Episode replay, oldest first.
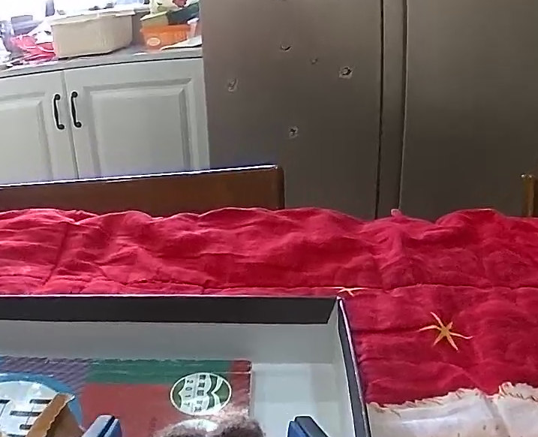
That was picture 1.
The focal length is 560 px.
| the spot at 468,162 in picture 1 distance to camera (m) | 1.28 |
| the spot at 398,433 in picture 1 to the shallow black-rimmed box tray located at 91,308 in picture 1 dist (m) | 0.17 |
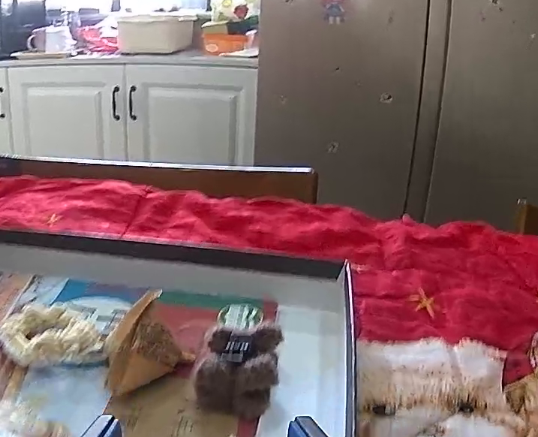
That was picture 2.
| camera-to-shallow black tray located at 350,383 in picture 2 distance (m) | 0.27 |
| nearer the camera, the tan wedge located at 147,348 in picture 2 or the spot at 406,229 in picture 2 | tan wedge located at 147,348 in picture 2 |
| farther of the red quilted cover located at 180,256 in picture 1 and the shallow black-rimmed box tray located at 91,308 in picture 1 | red quilted cover |
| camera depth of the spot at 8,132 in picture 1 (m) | 1.66 |
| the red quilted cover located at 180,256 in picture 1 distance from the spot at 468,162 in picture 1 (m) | 1.04 |
